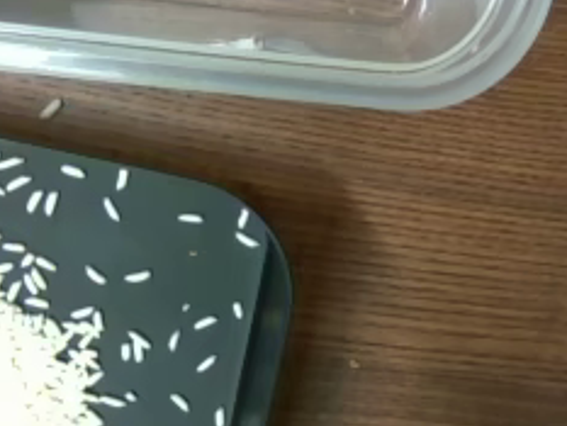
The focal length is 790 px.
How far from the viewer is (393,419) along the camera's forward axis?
9.05 inches

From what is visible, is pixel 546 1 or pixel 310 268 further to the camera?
pixel 310 268

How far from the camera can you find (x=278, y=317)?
0.733ft

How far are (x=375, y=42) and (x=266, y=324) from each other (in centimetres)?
8.3

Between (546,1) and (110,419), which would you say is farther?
(110,419)

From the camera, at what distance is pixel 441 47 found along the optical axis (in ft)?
0.364

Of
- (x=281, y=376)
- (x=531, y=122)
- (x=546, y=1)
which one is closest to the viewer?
(x=546, y=1)

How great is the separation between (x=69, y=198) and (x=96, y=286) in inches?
0.97

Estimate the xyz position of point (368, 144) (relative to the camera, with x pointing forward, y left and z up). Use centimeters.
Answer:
(21.3, -2.3, 1.8)

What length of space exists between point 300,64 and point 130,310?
12.6 centimetres

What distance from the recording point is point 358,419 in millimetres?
231

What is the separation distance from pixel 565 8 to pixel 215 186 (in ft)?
0.340

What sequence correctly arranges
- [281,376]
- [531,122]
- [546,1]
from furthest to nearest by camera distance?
[281,376] → [531,122] → [546,1]

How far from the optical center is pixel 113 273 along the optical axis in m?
0.223

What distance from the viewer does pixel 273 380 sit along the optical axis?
0.228 meters

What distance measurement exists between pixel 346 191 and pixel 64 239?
2.98 inches

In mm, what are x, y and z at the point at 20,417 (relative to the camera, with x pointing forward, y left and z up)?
(235, 72, -58)

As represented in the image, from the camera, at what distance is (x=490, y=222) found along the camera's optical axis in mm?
214

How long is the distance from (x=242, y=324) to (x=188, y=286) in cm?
1.8

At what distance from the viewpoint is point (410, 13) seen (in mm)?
202

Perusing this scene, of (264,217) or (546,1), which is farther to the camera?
(264,217)

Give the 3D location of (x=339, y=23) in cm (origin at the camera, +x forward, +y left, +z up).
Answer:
(20.5, -1.5, 4.9)

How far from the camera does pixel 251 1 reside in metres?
0.206
